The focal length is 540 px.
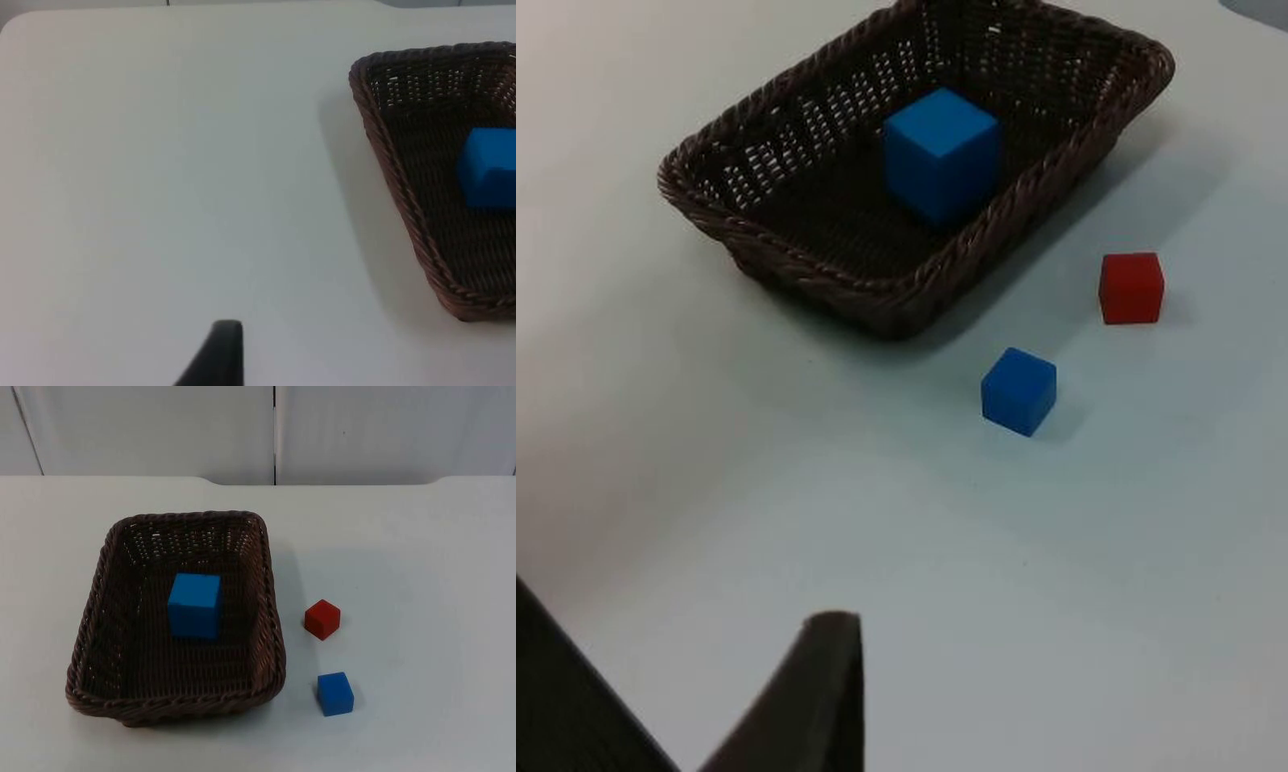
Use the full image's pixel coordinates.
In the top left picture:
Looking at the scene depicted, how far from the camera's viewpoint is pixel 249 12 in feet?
2.41

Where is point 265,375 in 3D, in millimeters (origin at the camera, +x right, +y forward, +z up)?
(5, 404, -137)

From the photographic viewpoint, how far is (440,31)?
2.293ft

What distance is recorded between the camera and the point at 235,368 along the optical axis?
0.315ft

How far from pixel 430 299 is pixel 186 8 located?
51.2cm

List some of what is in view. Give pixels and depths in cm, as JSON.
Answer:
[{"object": "basket", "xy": [396, 162], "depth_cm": 45.1}]

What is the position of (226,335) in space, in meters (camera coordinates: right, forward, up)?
(-0.006, 0.107, -0.028)

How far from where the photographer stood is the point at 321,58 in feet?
2.19

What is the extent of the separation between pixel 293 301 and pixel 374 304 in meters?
0.07

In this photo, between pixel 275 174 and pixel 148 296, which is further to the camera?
pixel 275 174

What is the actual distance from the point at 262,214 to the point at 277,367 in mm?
148

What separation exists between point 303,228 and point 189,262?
0.353ft

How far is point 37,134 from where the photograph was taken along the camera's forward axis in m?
0.58

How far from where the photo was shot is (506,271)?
17.70 inches

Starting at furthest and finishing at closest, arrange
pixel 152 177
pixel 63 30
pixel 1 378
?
1. pixel 63 30
2. pixel 152 177
3. pixel 1 378

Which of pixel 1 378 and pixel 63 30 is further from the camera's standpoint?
pixel 63 30

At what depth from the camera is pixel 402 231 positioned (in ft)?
1.61

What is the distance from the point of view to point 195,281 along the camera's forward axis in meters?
0.46
